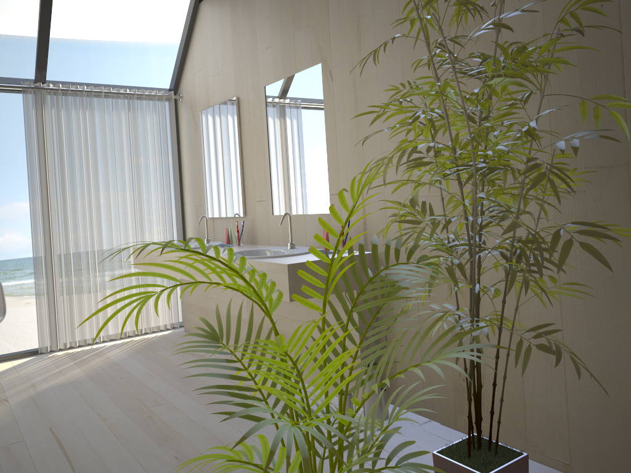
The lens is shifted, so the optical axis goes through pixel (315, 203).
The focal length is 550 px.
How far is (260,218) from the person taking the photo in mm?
3785

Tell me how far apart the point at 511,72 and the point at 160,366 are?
3.16 meters

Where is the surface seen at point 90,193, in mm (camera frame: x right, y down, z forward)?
(-1806, -81, 4375)

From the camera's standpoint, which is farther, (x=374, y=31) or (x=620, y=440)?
(x=374, y=31)

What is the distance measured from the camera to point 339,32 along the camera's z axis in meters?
2.96

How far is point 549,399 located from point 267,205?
2.18 metres

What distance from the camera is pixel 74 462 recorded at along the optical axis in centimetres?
234

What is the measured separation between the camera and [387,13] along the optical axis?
2650 mm

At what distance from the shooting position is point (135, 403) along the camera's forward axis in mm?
3028

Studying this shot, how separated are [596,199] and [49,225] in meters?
3.81

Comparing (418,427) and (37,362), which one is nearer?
(418,427)

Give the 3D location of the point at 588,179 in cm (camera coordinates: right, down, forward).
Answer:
(94, -8, 188)

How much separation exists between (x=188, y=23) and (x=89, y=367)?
2785mm

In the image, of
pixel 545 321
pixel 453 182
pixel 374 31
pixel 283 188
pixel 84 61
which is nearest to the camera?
pixel 545 321

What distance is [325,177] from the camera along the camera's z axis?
3144 mm

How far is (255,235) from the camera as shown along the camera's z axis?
12.7 ft

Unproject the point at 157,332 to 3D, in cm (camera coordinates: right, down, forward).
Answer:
(-137, 112, 474)

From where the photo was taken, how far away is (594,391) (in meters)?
1.90

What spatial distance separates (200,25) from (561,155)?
11.2 feet

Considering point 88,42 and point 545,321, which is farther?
point 88,42

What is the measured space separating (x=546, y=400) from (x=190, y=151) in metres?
3.53

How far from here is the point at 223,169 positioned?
13.7ft

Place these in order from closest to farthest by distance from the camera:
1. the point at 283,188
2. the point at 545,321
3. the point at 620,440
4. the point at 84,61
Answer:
1. the point at 620,440
2. the point at 545,321
3. the point at 283,188
4. the point at 84,61
